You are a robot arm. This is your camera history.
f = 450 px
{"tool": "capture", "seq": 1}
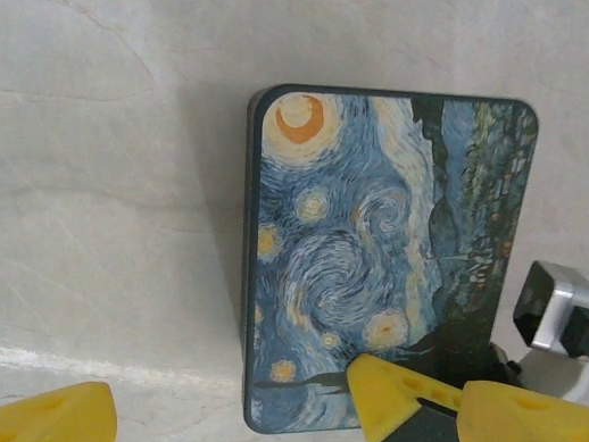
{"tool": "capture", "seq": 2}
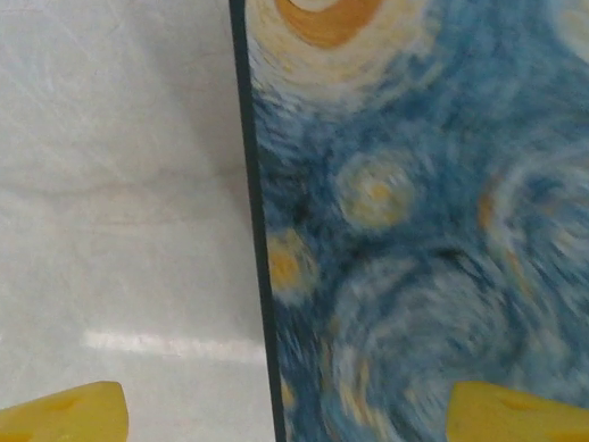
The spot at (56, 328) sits one hundred fifty-nine millimetres from the camera.
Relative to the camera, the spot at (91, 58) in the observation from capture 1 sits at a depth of two hundred ten millimetres.
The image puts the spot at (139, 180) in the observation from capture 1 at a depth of two hundred thirty-five millimetres.
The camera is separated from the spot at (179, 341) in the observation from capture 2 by one hundred seventy-two millimetres.
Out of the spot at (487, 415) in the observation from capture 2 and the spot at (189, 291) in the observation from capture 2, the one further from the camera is the spot at (189, 291) in the observation from capture 2.
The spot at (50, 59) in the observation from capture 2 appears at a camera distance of one hundred thirty-two millimetres.
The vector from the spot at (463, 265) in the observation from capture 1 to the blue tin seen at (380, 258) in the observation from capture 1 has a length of forty-four millimetres.
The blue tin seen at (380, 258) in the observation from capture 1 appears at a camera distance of two hundred ten millimetres.
